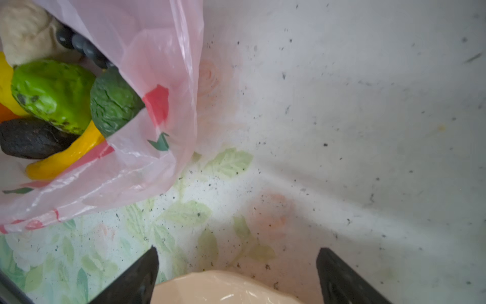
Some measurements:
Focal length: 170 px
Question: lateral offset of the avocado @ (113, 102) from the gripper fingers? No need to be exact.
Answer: Approximately 0.11 m to the left.

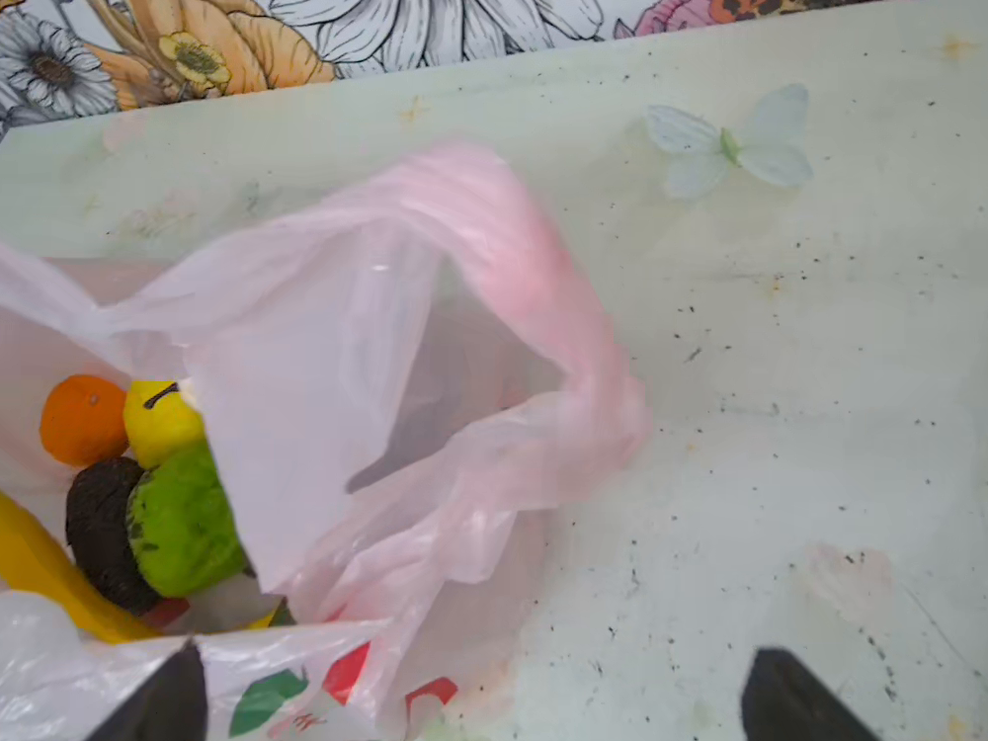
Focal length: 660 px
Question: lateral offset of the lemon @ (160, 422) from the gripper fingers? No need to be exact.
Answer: Approximately 0.19 m to the left.

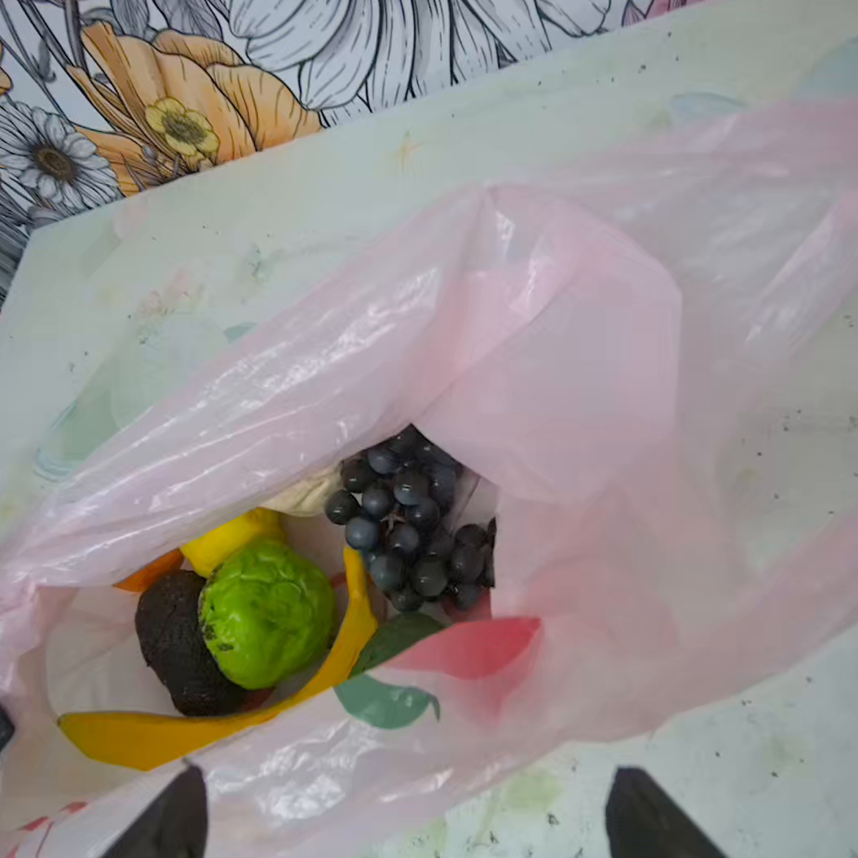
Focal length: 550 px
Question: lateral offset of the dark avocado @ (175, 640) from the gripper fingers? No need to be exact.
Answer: Approximately 0.13 m to the left.

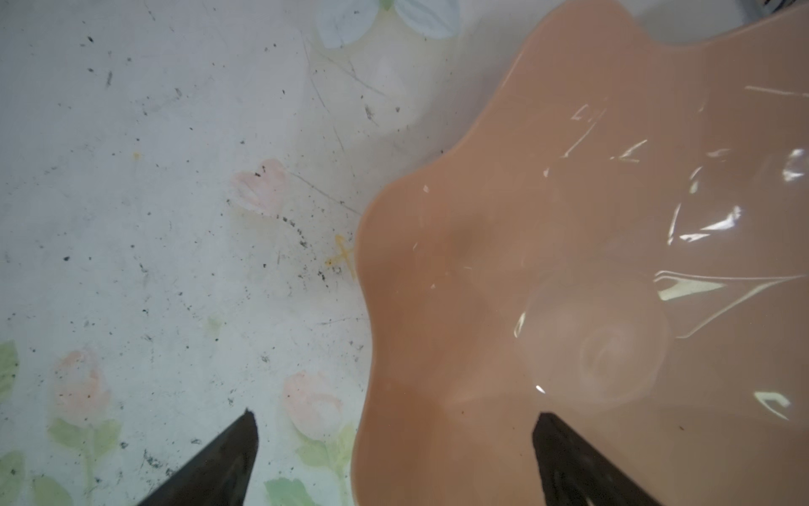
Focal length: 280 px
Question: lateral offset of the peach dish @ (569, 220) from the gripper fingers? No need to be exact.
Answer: Approximately 0.09 m to the right.

